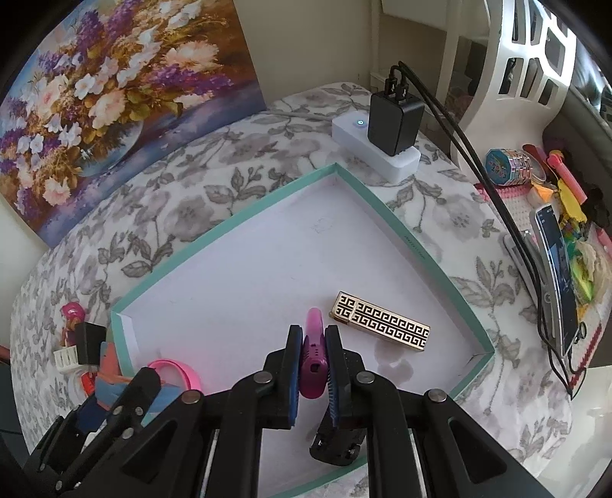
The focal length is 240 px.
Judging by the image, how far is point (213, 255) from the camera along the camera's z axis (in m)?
0.226

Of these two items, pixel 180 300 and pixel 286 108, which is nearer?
pixel 180 300

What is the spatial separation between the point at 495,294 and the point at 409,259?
0.348 ft

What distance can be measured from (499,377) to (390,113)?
274 mm

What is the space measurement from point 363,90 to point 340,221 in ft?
1.048

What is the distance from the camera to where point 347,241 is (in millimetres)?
218

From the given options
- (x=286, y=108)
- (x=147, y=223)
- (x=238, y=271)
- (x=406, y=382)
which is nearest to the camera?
(x=406, y=382)

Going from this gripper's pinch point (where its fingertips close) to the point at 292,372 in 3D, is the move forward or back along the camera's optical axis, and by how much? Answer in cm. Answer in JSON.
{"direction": "back", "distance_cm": 5.0}

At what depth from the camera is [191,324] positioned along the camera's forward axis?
0.202 meters

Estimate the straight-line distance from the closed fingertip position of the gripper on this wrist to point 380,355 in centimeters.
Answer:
8.1

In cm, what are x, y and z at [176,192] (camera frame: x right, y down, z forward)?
(-18.6, -10.8, 27.7)

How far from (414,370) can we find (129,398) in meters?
0.203

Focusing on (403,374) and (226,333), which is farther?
(226,333)

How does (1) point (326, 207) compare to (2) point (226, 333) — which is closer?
(2) point (226, 333)

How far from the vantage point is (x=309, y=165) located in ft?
0.866

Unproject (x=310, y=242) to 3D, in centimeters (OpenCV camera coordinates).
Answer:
(0.0, -2.6, 22.1)

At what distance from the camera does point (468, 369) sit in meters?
0.153

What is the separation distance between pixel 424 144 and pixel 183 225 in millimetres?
339

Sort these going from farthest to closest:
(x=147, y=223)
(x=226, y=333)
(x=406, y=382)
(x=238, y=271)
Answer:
1. (x=147, y=223)
2. (x=238, y=271)
3. (x=226, y=333)
4. (x=406, y=382)

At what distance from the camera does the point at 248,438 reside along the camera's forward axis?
0.048 meters

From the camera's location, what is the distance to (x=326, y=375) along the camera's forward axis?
87 millimetres

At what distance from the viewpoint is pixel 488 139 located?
22.2 centimetres

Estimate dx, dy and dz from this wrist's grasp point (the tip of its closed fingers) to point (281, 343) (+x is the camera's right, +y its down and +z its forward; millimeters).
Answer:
(-25, 25, 60)

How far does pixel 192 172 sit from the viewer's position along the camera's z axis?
288 mm

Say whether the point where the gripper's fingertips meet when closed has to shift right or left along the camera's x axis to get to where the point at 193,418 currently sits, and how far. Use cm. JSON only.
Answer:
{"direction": "left", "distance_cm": 3.5}

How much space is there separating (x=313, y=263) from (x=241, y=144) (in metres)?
0.221

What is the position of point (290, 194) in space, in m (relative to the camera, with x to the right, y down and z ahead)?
(-0.019, -0.075, 0.223)
